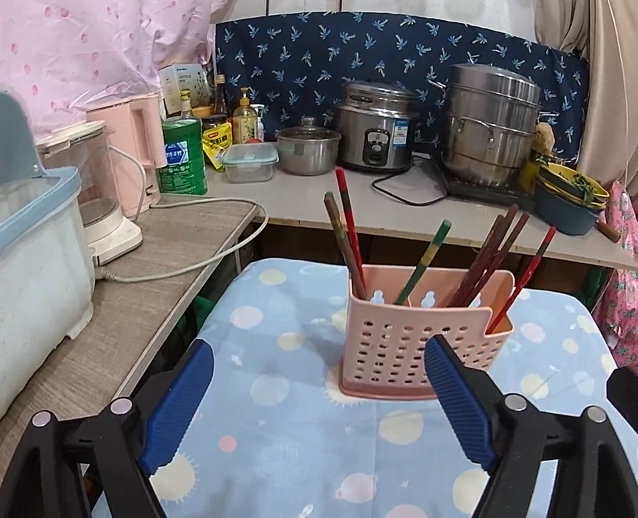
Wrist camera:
How far is the spot at pixel (536, 122) located from the spot at pixel (340, 412), in centimetres?
=> That's roughly 84.8 centimetres.
Distance of the small lidded steel pot @ (308, 148) from the lens, in centimetres?
=> That's 81.2 centimetres.
In this image, is the tall stacked steel steamer @ (490, 125) over 120 centimetres away from the camera?
=> no
Report the point-to-point distance between the pink electric kettle @ (136, 146) and the steel rice cooker @ (377, 125). Answer in centimetres.
=> About 60.7 centimetres apart.
Let me know the depth of the spot at pixel (326, 63). Answer in centimetres.
=> It's 95.6 centimetres away.
Find the distance between the steel rice cooker @ (377, 125) and the camera. Answer in centimetres.
=> The depth is 79.4 centimetres.
How do the pink electric kettle @ (136, 146) and the spot at pixel (340, 412) compare, which is closer to the camera?
=> The spot at pixel (340, 412) is closer.
